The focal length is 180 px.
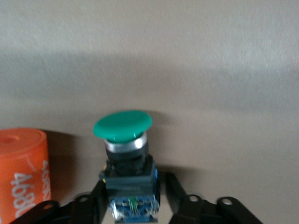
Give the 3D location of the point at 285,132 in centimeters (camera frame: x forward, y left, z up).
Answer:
(13.4, -10.1, -1.4)

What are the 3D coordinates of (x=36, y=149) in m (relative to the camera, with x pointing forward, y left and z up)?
(0.122, 0.078, -0.024)

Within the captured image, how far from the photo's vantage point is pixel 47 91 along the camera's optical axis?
0.135 meters

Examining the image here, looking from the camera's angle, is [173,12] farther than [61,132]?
No

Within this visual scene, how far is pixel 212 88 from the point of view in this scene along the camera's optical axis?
5.05 inches

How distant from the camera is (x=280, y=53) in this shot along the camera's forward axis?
12.0cm

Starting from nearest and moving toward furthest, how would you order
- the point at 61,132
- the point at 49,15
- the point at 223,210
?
the point at 223,210
the point at 49,15
the point at 61,132

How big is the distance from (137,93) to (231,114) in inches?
2.80

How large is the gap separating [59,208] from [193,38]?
0.456 ft

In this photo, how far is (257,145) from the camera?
0.137 metres

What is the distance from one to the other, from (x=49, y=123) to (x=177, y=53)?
11.1cm

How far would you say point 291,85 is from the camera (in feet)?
0.409

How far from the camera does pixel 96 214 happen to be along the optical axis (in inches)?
4.69

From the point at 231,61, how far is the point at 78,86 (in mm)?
110

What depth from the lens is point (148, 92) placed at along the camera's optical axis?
0.131 meters

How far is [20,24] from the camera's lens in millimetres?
124
